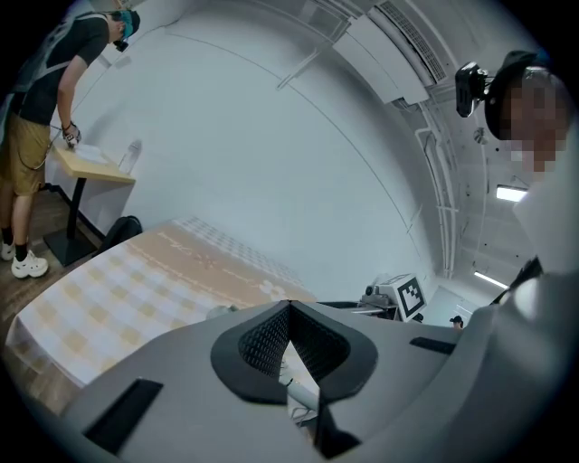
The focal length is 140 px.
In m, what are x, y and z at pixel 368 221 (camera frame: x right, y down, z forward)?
(0.903, -0.125, 1.427)

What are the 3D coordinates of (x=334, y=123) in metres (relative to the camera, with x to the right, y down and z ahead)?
(0.424, -1.028, 1.056)

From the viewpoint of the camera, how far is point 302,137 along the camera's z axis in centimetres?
101.1

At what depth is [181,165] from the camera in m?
0.800

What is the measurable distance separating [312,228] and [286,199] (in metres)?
0.357

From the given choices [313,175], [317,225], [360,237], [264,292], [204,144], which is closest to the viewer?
[264,292]

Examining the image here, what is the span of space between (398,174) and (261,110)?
1.789 m

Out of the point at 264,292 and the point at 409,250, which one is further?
the point at 409,250

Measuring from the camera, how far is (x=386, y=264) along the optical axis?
1751 millimetres

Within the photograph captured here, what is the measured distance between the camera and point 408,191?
5.218ft

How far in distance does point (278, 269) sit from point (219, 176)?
815 millimetres

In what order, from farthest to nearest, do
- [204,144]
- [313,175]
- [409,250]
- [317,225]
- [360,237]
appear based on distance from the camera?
[409,250]
[360,237]
[317,225]
[313,175]
[204,144]

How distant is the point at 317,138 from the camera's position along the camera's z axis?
1.047 m

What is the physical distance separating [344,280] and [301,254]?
2.350 feet

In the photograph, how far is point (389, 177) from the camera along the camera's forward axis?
1.406 m

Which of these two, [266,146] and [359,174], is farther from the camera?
[359,174]

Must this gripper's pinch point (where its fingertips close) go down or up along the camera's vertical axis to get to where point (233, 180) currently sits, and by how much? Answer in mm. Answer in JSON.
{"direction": "up", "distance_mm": 440}

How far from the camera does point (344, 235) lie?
1.359 metres

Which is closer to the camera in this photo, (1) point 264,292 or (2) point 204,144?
(1) point 264,292

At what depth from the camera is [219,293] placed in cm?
39.3

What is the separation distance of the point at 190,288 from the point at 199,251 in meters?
0.241

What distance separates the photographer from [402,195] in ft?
5.098

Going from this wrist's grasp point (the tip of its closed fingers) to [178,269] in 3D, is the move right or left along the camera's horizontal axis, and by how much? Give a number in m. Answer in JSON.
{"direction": "left", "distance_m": 0.360}

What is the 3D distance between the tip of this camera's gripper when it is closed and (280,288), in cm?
65.3

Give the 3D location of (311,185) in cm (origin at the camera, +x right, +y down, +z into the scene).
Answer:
(19.1, -39.8, 113.1)

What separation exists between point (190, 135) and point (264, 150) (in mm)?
591

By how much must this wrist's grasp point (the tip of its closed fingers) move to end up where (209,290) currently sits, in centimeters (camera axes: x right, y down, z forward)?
(-25.8, 13.1, 26.3)
